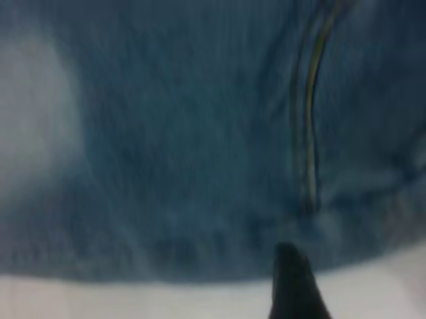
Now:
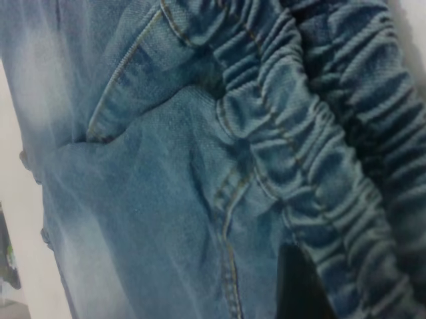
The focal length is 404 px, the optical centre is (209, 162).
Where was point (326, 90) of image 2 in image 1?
out of view
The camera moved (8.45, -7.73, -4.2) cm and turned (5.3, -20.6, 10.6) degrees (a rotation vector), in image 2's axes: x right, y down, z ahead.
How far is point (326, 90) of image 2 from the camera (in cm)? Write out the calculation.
In image 1: out of view, so can't triangulate
Depth ≈ 13.5 cm
